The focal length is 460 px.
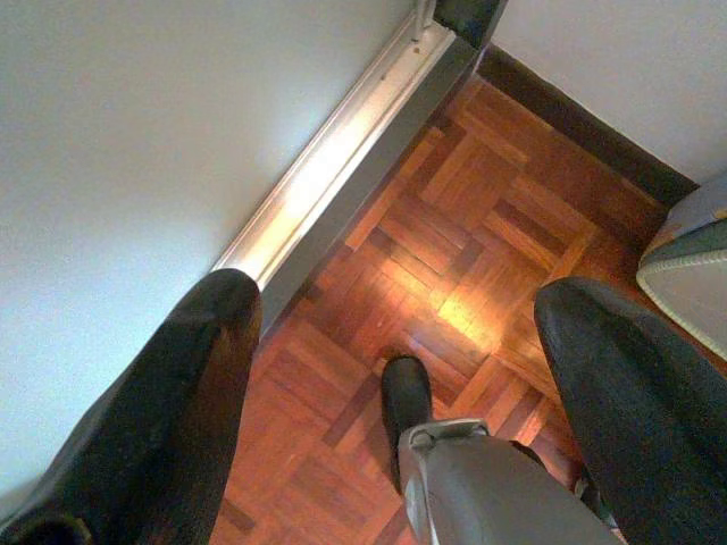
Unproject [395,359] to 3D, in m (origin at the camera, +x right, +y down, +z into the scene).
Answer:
(0.040, 0.124, 0.656)

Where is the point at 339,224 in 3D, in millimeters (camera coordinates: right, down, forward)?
(-38, -63, 617)

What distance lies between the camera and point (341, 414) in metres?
0.661

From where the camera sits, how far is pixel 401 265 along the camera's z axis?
2.227ft

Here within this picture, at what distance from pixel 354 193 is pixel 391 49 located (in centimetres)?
19.1

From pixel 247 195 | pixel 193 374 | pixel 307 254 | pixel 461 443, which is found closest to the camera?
pixel 193 374

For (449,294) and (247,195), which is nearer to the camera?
(247,195)

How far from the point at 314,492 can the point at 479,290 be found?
14.64 inches

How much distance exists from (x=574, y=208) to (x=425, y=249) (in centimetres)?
23.1

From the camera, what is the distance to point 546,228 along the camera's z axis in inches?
27.02

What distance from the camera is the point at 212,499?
2.90 inches

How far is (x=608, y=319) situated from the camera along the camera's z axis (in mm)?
76

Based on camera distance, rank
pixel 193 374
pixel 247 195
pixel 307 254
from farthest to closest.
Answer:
pixel 307 254 → pixel 247 195 → pixel 193 374

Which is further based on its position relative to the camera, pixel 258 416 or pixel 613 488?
pixel 258 416

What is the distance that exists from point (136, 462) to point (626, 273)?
74.7 centimetres

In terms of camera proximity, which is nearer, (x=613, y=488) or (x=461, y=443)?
(x=613, y=488)

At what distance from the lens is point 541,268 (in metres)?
0.683

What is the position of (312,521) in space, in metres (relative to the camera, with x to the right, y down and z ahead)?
(-0.076, 0.350, 0.644)

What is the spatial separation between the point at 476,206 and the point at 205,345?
2.129ft

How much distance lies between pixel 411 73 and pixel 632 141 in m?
0.326

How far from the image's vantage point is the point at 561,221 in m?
0.687

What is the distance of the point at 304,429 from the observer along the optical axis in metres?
0.654

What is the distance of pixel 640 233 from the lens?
2.245 ft
